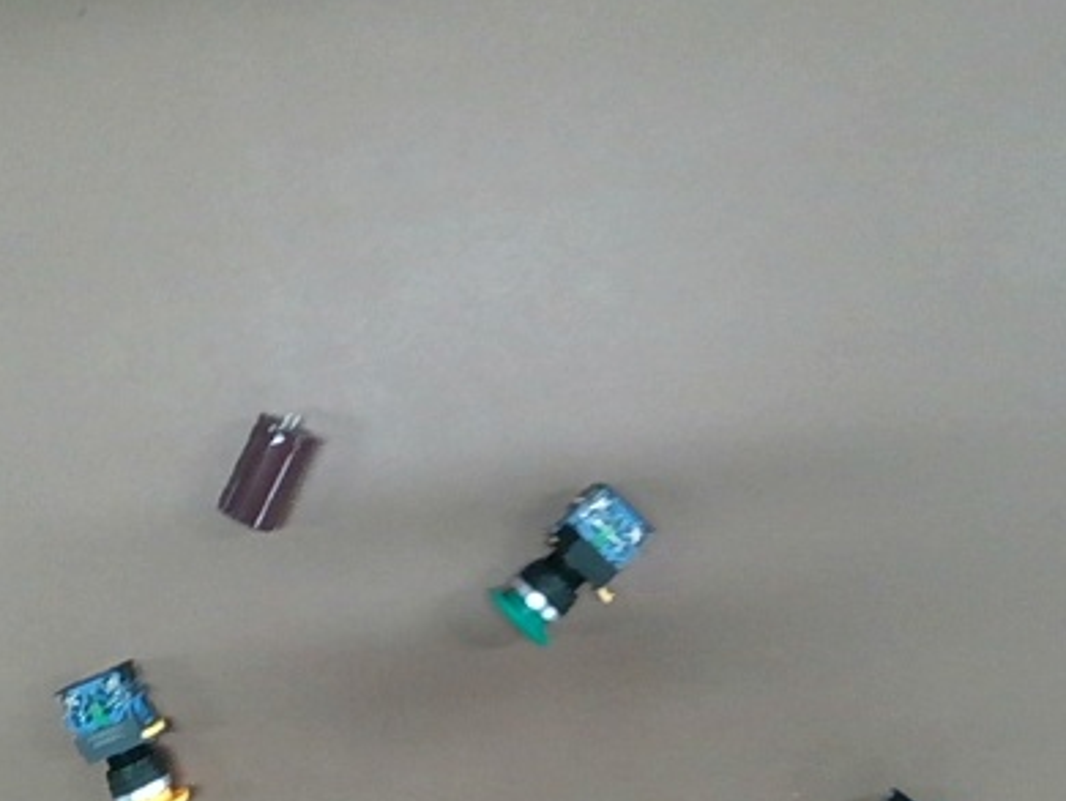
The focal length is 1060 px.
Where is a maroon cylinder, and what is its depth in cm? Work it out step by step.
Location: (280, 452)
Opposite edges: (247, 523), (295, 416)
Span in pixels = sqrt((295 - 247)^2 + (523 - 416)^2) = 117 px
True span ≈ 5.6 cm
Depth = focal length * true span / span in pixels = 1060 * 5.6 / 117 = 50.7 cm
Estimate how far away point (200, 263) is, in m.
0.514
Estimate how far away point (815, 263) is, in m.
0.501
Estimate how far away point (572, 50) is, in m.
0.494
